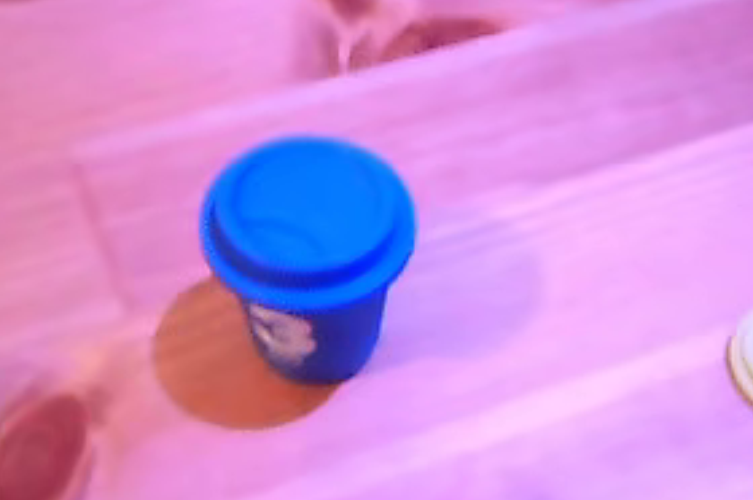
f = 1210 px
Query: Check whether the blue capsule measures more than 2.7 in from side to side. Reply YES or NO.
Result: NO
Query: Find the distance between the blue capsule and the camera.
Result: 8.0 in
